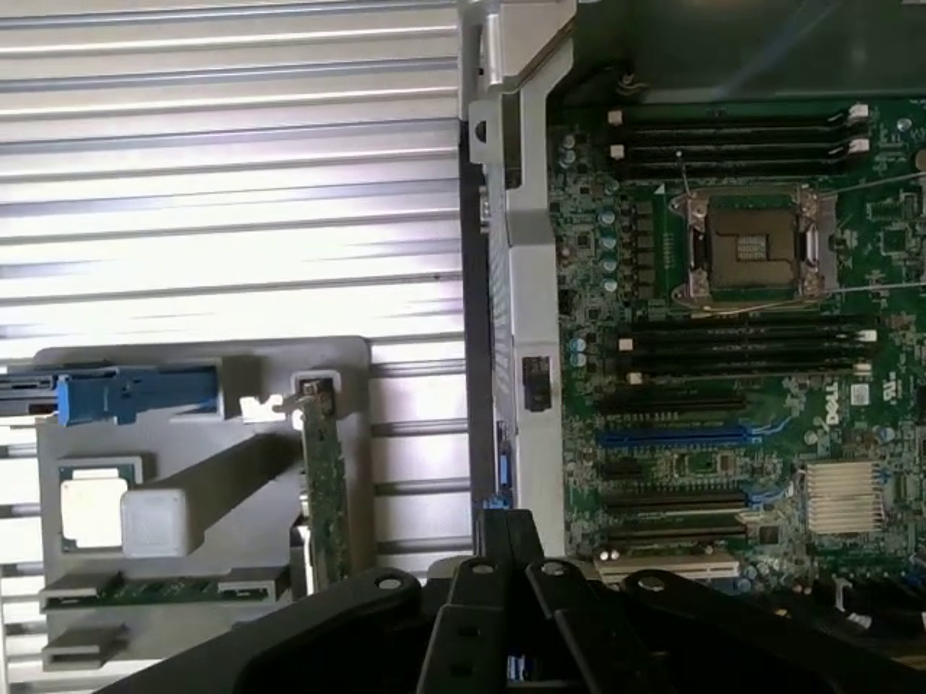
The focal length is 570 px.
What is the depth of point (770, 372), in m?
0.346
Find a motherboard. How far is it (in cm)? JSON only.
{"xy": [741, 242], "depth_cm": 35.0}
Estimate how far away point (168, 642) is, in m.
0.368
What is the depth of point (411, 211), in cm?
37.2
